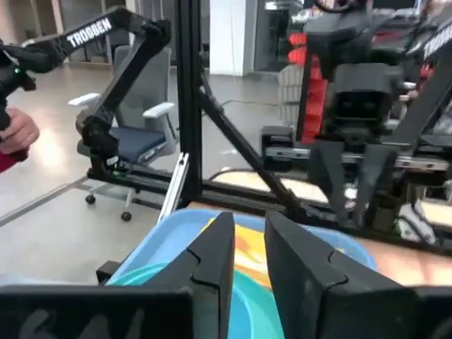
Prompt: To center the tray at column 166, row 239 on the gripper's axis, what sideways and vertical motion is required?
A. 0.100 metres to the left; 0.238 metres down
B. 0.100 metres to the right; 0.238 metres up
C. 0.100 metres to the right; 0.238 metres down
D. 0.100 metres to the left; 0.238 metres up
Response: A

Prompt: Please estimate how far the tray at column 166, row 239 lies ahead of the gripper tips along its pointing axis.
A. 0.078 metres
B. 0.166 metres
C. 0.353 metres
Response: C

